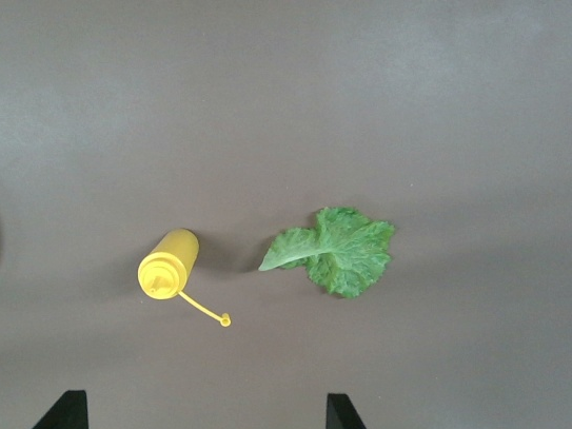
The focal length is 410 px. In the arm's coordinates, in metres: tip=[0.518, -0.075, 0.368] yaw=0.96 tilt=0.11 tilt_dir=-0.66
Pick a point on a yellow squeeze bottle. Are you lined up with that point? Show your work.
Yellow squeeze bottle: at (170, 265)
Where the gripper would land: (227, 237)
Error right in the image ≈ -0.052 m
Error up in the image ≈ 0.000 m
Image right, in the arm's axes = (cos(yaw), sin(yaw)) = (cos(0.96), sin(0.96)) = (0.574, 0.819)
Image up, in the arm's axes = (-sin(yaw), cos(yaw)) = (-0.819, 0.574)
Move = error right × image right + error up × image up = -0.052 × (0.574, 0.819) + 0.000 × (-0.819, 0.574) = (-0.030, -0.043) m
Goal = tip + move = (0.518, -0.075) + (-0.030, -0.043) = (0.488, -0.118) m
Distance to move = √((-0.030)² + (-0.043)²) = 0.052 m
Lined up (within 0.02 m)? 0.052 ≥ 0.02, so no
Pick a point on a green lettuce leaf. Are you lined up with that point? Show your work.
Green lettuce leaf: at (335, 248)
Where the gripper would land: (227, 237)
Error right in the image ≈ 0.135 m
Error up in the image ≈ -0.011 m
Image right, in the arm's axes = (cos(yaw), sin(yaw)) = (cos(0.96), sin(0.96)) = (0.574, 0.819)
Image up, in the arm's axes = (-sin(yaw), cos(yaw)) = (-0.819, 0.574)
Move = error right × image right + error up × image up = 0.135 × (0.574, 0.819) + (-0.011) × (-0.819, 0.574) = (0.086, 0.104) m
Goal = tip + move = (0.518, -0.075) + (0.086, 0.104) = (0.604, 0.029) m
Distance to move = √(0.086² + 0.104²) = 0.135 m
Lined up (within 0.02 m)? 0.135 ≥ 0.02, so no
